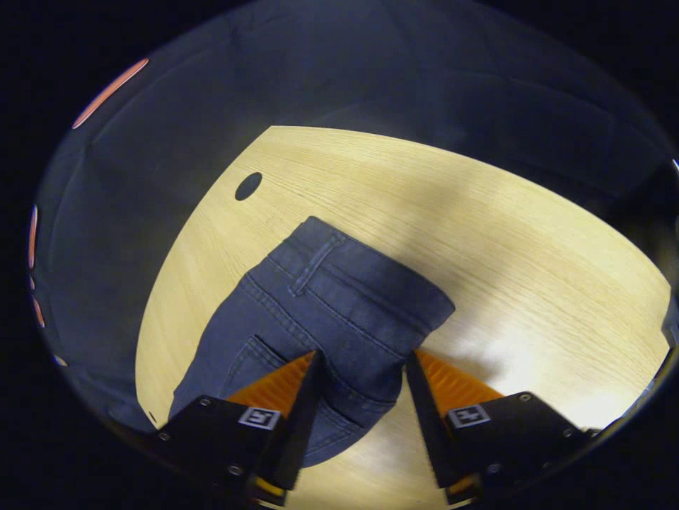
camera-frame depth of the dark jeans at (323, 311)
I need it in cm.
16.9 centimetres.

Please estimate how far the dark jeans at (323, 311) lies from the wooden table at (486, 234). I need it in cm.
Around 14.1 centimetres, point to point.

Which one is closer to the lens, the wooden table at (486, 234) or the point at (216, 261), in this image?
That's the wooden table at (486, 234).

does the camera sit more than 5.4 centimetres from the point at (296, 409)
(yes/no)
yes

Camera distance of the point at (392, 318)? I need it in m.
Its depth is about 0.146 metres.

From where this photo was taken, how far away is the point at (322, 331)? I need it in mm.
Around 162 millimetres.

